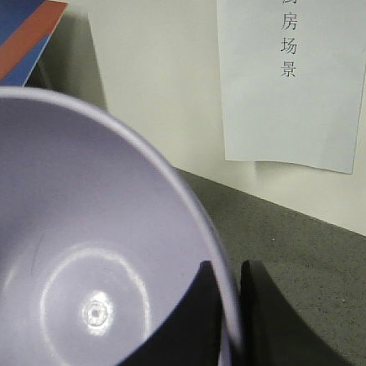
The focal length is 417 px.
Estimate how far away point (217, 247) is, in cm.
10.6
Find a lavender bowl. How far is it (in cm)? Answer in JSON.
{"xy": [67, 277], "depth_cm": 16.1}
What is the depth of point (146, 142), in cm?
11.4
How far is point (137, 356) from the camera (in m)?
0.071
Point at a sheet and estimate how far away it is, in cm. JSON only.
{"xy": [293, 79], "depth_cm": 58.6}
